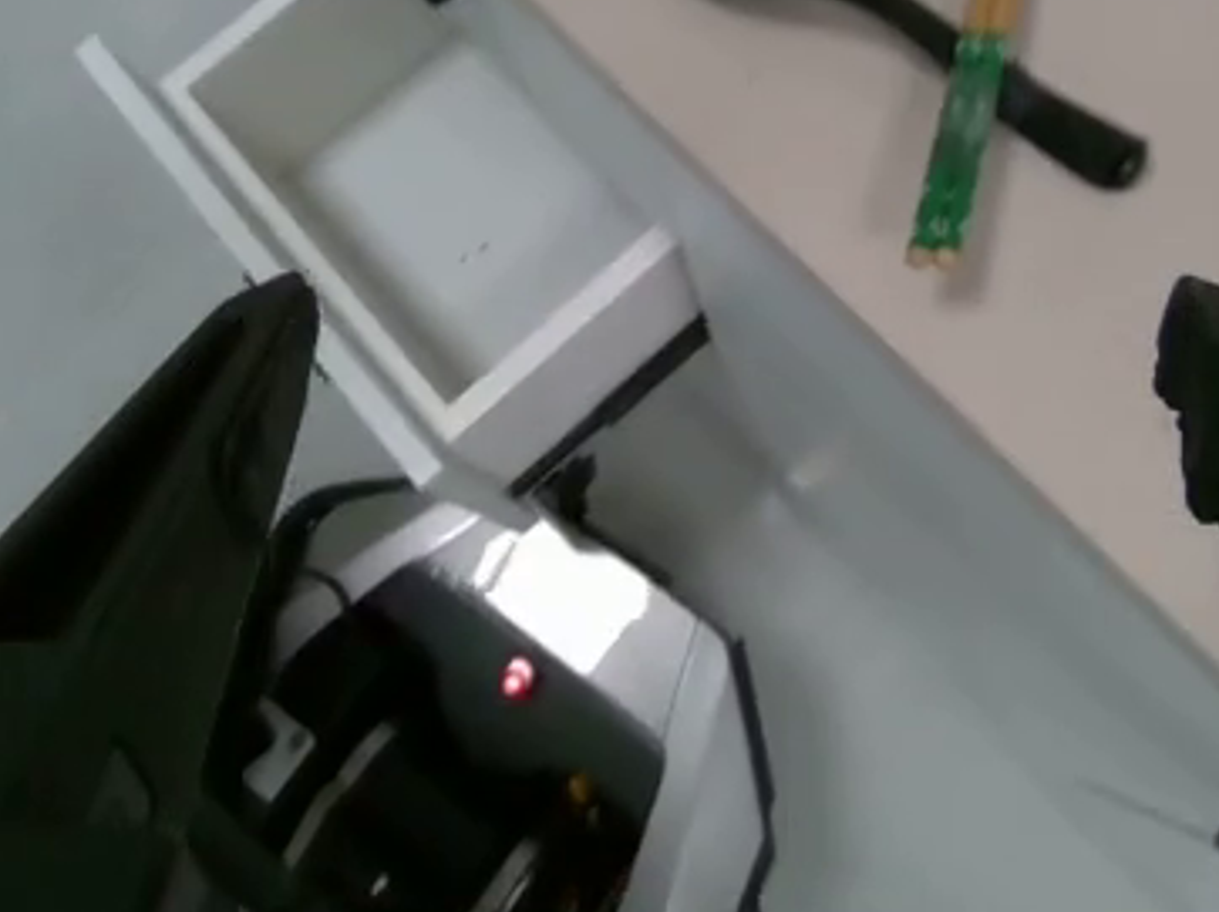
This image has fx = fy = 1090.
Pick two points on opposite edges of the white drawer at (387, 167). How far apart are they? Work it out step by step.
True size ≈ 34.4 cm
Edge pixels: (257, 4), (587, 416)
Apparent size = √((587 - 257)² + (416 - 4)²) = 528 px
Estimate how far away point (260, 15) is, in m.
0.707
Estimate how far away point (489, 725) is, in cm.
84.3
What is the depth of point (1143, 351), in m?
0.294
